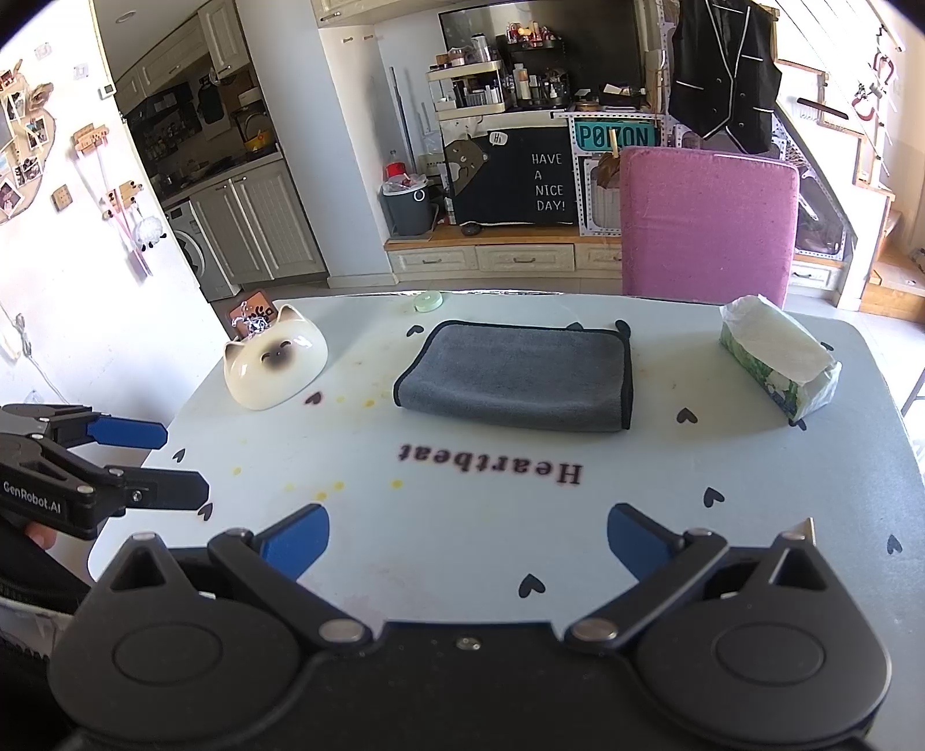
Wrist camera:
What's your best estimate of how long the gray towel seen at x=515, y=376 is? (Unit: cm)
Around 30.4 cm, longest side.
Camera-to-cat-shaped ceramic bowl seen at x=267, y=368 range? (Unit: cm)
It's about 59.4 cm away.
